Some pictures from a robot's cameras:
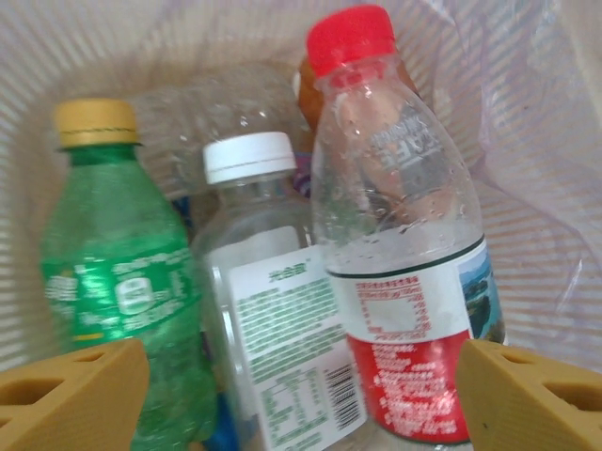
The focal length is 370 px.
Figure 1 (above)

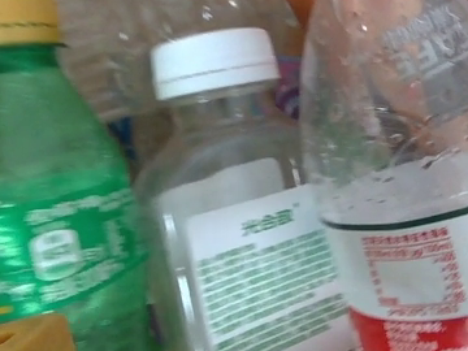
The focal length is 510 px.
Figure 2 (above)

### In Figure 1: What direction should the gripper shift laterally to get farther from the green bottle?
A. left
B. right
B.

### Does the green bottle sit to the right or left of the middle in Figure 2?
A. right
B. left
B.

